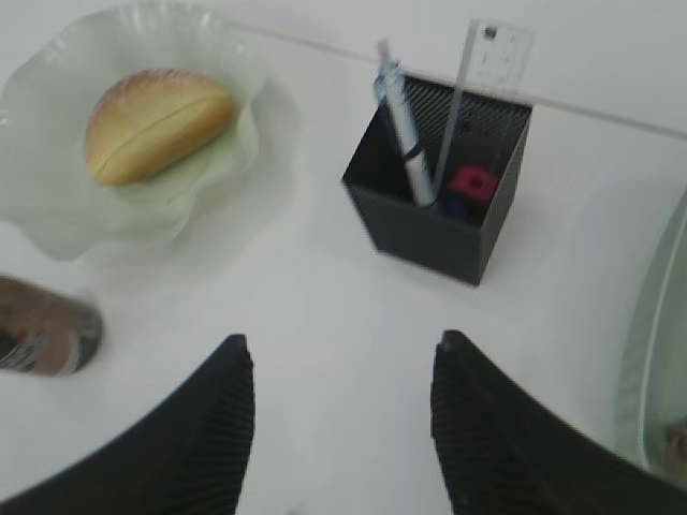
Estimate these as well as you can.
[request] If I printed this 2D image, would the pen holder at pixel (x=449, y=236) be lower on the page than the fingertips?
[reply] No
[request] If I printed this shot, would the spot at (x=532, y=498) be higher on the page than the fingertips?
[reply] No
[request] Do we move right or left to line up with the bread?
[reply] Left
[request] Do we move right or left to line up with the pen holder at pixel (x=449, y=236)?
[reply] Right
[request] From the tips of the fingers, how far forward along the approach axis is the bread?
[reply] About 271 mm
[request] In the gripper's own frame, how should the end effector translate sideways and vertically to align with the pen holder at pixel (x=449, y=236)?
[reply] Right: 57 mm and down: 35 mm
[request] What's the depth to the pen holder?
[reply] About 262 mm
